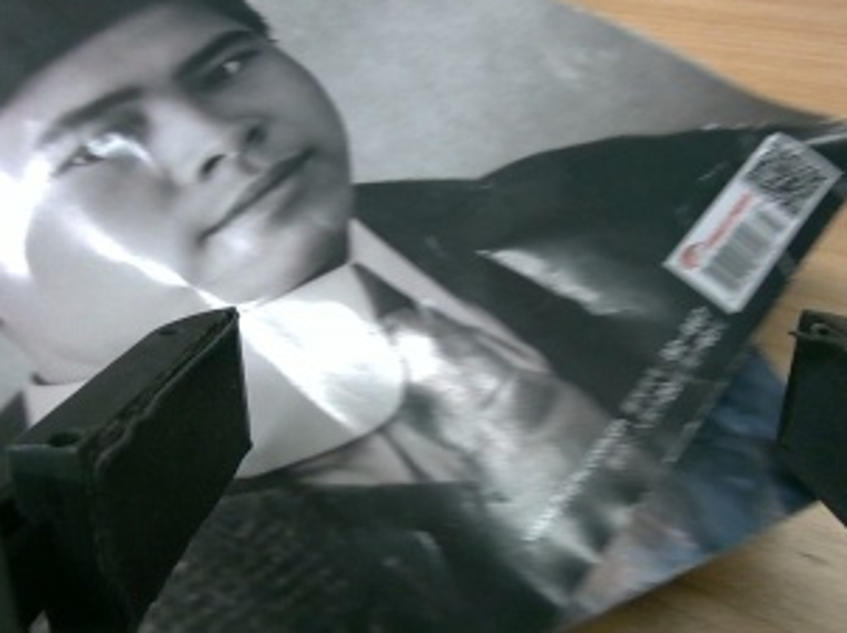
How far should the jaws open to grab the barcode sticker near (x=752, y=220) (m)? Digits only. 0.014
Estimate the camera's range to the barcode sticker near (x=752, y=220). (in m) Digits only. 0.111
